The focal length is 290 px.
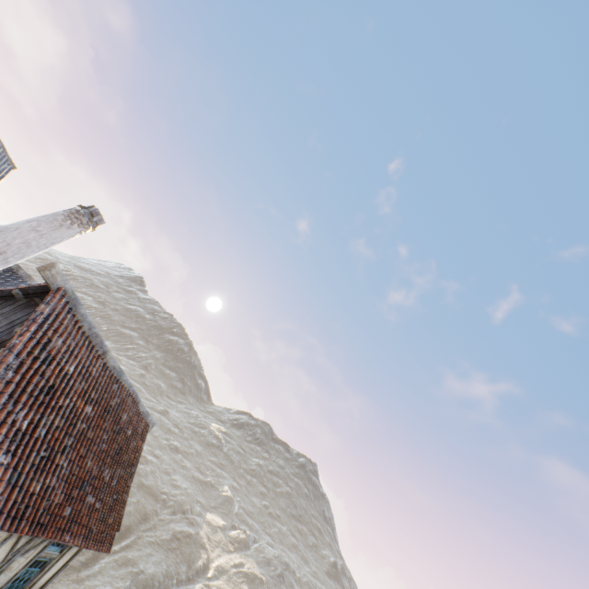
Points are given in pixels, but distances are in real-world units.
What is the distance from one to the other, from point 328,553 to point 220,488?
130 feet

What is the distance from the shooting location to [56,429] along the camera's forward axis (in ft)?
20.8

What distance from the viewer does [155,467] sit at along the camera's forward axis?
4472cm

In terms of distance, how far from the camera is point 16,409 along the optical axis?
5266 mm

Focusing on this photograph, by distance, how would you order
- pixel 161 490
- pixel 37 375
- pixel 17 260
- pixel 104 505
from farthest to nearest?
1. pixel 161 490
2. pixel 104 505
3. pixel 17 260
4. pixel 37 375

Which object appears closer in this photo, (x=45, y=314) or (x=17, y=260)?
(x=45, y=314)

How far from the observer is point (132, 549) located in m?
29.3

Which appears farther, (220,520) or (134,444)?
(220,520)

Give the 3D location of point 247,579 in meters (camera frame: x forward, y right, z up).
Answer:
(38.50, -6.20, -37.24)

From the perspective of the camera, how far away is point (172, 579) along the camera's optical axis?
30.1 meters

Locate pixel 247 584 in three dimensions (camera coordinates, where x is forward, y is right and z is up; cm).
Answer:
(3769, -607, -3716)

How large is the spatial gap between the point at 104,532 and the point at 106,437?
277 centimetres

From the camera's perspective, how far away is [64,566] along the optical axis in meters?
7.94

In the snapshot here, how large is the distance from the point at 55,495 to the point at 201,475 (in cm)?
6027

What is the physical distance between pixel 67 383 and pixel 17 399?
1312 mm

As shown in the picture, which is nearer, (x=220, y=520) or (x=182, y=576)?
(x=182, y=576)

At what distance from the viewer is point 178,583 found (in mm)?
30469

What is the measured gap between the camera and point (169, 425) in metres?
64.5

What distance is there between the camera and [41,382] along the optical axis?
5.86 m

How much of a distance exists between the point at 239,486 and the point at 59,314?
2946 inches

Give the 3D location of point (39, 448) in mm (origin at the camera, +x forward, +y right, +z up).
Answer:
(5863, -5085, -3069)

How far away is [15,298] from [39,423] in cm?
262

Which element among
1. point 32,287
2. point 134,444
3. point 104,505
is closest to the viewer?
point 32,287
